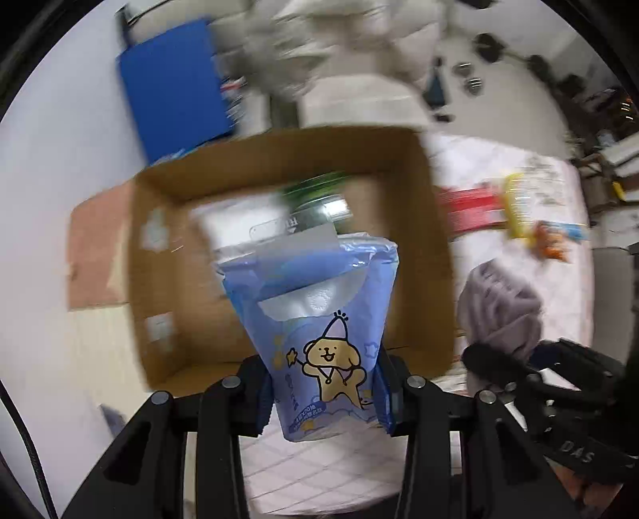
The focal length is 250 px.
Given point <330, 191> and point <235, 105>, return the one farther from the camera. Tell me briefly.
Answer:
Of point <330, 191> and point <235, 105>, the one farther from the camera is point <235, 105>.
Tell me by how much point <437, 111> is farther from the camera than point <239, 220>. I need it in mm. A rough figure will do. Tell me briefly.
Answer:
Point <437, 111> sits deeper in the scene than point <239, 220>, by 782 mm.
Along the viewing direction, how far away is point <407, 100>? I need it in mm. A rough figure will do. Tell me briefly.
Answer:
Seen from the camera, point <407, 100> lies at a depth of 627 mm.
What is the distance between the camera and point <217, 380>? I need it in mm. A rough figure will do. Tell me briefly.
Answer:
The distance between the lens and point <217, 380> is 248 mm.
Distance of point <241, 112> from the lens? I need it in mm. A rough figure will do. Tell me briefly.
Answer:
The range from the camera to point <241, 112> is 623 mm.
